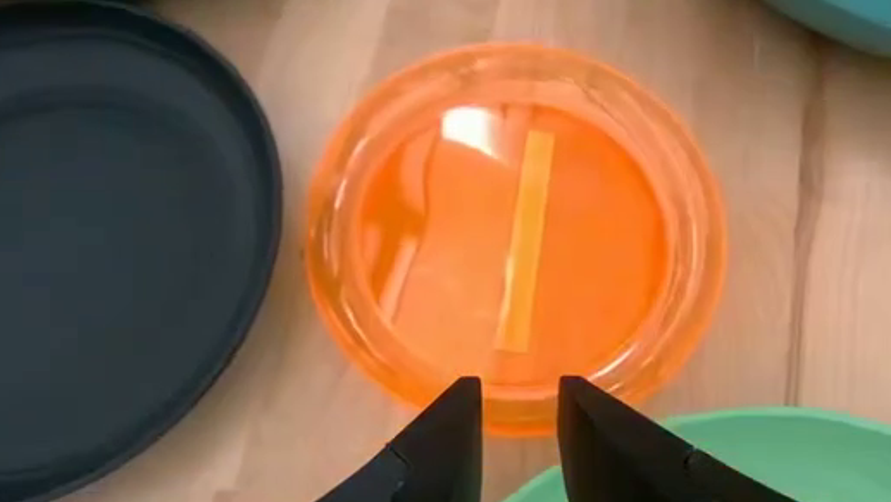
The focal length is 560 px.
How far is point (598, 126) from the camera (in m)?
0.231
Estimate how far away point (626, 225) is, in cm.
21.9
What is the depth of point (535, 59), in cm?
24.0
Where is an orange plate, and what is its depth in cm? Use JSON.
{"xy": [516, 230], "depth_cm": 21.9}
